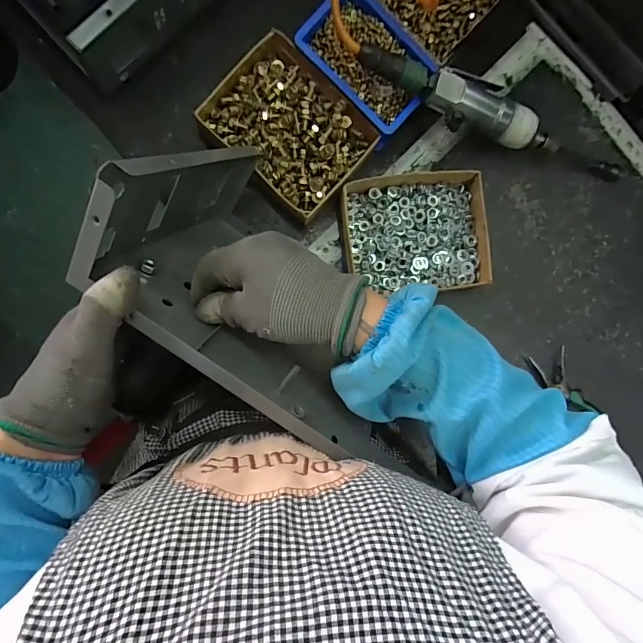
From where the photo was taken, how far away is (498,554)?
208 mm

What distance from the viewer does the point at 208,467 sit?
0.24 meters

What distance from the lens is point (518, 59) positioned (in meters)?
0.57

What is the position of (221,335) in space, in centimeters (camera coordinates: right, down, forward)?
(-8.2, 1.3, 32.9)

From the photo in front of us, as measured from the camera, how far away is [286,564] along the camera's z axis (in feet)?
0.58

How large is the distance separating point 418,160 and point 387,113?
0.07 meters

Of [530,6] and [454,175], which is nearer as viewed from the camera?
[454,175]

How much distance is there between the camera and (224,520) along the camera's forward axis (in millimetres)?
198

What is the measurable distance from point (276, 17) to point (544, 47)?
0.36m

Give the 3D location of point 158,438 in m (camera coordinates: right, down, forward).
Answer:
(-0.149, 0.108, 0.358)

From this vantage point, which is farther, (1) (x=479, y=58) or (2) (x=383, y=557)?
(1) (x=479, y=58)

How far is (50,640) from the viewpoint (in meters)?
0.14

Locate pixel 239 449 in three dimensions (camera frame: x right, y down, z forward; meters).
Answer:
(-0.058, 0.091, 0.277)

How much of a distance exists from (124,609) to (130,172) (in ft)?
0.76

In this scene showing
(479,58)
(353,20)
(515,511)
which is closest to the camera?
(515,511)

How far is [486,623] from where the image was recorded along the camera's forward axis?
0.17 m

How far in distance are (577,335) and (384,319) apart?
0.41m

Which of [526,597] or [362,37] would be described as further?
[362,37]

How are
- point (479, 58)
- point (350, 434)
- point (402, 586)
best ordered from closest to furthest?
point (402, 586), point (350, 434), point (479, 58)

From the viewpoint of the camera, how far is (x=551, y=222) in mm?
557

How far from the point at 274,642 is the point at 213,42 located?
2.010 feet

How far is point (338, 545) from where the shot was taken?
0.19m

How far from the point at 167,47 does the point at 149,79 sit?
4.6 cm
